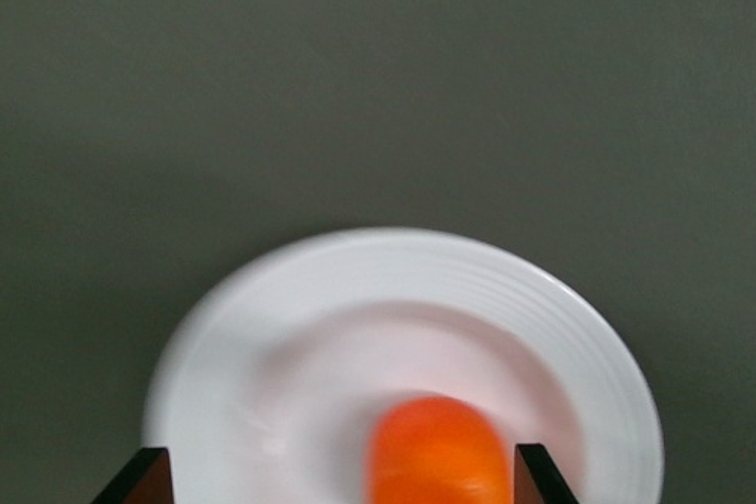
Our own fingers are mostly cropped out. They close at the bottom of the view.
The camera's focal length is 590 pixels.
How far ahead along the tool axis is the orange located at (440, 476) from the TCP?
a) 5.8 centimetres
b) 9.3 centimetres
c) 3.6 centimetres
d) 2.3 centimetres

a)

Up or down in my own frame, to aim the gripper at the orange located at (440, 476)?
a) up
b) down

b)

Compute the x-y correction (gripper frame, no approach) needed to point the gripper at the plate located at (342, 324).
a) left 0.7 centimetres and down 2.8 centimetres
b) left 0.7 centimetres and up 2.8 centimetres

b)

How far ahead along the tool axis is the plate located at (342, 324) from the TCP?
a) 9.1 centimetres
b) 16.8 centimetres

a)

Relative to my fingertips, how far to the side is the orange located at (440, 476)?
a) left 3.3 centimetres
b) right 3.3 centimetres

b)

